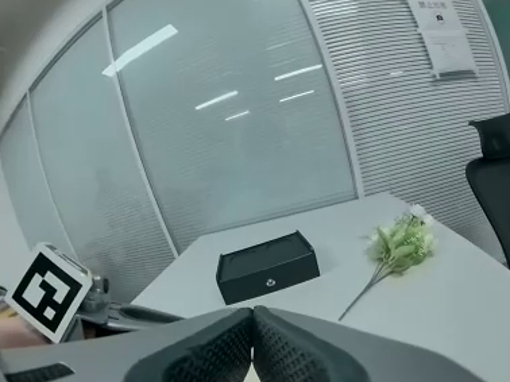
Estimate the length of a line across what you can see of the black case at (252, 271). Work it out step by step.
Actual size ≈ 24.0 cm
Edge pixels: (217, 283), (313, 252)
Apparent size = √((313 − 217)² + (283 − 252)²) = 101 px
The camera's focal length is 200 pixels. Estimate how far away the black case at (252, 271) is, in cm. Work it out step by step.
Distance from the camera = focal length × actual size / apparent size = 200 × 24.0 / 101 = 47.5 cm
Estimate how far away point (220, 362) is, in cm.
7.6
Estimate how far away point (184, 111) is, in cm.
99.8
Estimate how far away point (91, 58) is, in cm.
98.3
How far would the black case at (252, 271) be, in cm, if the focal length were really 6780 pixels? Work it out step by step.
Distance from the camera = focal length × actual size / apparent size = 6780 × 24.0 / 101 = 1611.1 cm
